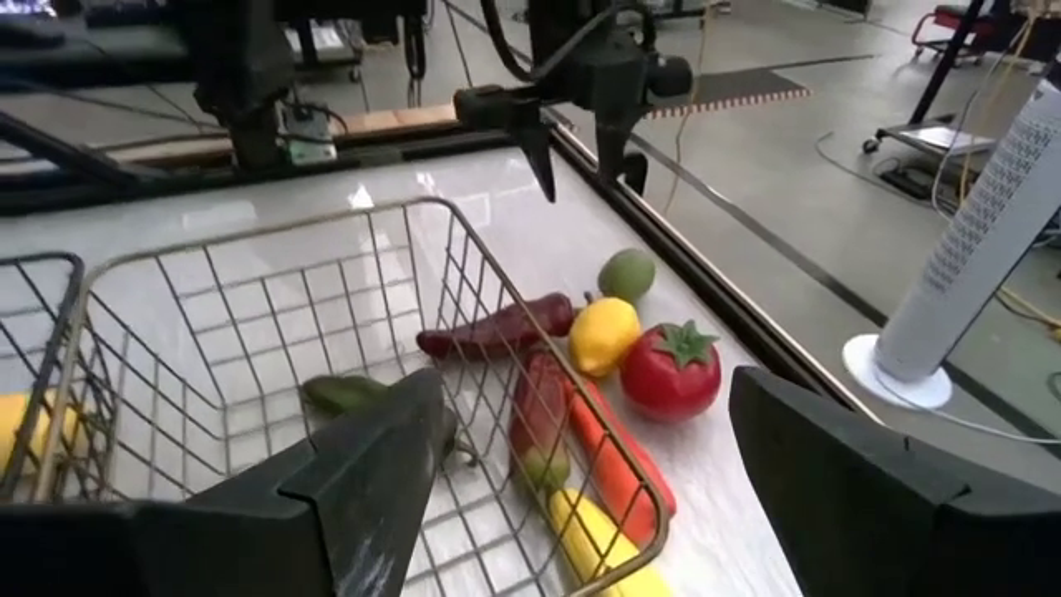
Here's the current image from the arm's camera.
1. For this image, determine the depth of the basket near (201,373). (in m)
about 0.414 m
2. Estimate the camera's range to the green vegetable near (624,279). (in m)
about 0.492 m
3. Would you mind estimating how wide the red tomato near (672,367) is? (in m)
about 0.069 m
